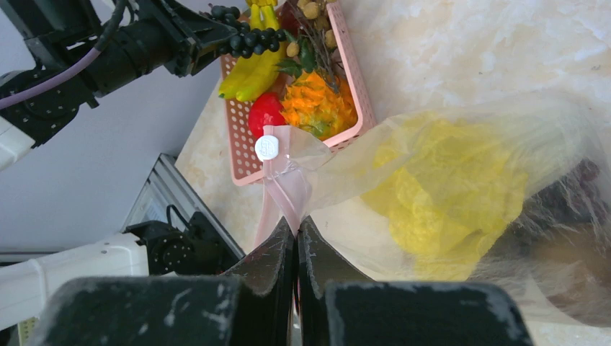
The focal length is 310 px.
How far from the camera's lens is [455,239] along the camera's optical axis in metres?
0.314

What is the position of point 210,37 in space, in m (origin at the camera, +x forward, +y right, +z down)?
(0.417, -0.128, -0.185)

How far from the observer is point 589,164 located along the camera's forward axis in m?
0.294

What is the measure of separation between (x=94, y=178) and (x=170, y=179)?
15.2cm

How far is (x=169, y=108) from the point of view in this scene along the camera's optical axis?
2.237 ft

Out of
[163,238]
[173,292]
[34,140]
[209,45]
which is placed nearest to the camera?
[173,292]

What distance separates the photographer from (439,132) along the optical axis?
0.347m

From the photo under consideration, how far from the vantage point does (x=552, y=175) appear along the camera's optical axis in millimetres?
308

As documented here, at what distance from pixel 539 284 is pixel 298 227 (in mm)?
302

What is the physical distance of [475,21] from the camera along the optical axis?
375mm

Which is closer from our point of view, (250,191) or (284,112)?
(284,112)

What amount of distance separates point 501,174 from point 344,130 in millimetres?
174

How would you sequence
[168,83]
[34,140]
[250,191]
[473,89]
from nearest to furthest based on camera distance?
1. [34,140]
2. [473,89]
3. [250,191]
4. [168,83]

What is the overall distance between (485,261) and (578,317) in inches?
3.25

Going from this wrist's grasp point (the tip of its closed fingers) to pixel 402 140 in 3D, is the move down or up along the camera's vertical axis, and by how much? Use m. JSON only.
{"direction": "up", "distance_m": 0.060}

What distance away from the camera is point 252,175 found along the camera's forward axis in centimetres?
42.7

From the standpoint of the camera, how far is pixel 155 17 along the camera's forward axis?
378 millimetres

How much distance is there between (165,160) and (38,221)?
270 millimetres

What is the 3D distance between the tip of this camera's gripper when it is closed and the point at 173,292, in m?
0.117

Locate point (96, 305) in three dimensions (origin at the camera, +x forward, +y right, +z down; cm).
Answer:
(3.1, -2.1, 1.3)

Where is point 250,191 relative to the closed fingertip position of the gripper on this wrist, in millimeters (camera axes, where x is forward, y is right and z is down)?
(392, -92, 8)

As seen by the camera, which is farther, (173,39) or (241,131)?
(241,131)

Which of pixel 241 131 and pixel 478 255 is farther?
pixel 241 131

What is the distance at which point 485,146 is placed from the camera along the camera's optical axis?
329 mm

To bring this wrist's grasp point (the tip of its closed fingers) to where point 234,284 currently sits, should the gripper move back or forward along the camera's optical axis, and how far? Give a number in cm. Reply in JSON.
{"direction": "back", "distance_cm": 11.4}

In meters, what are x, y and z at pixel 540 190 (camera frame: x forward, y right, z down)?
(0.310, 0.237, 0.016)

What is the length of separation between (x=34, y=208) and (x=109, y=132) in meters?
0.207
